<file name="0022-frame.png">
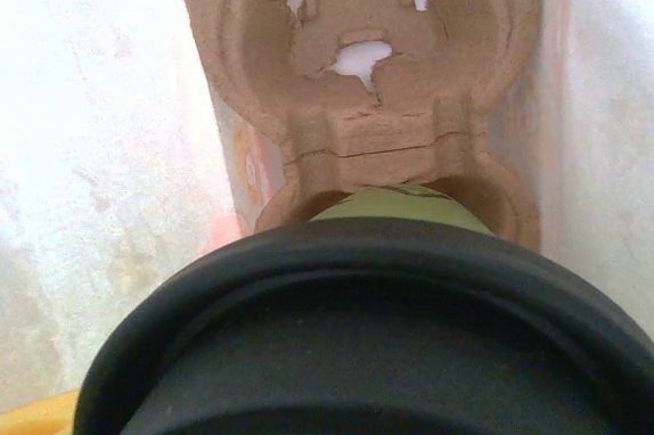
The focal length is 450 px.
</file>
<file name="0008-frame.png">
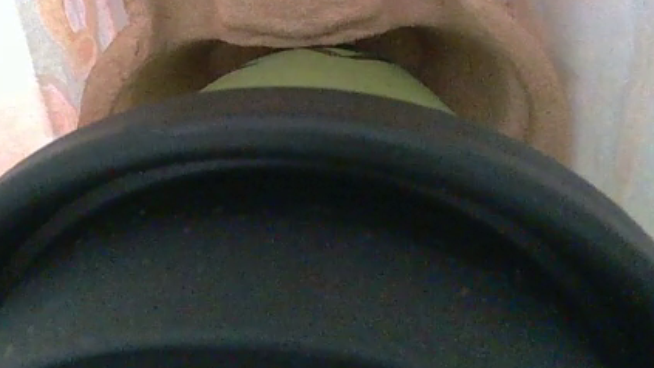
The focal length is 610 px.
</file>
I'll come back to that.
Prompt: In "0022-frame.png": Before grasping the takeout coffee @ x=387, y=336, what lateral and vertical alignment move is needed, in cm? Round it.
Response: 0cm to the right / 4cm up

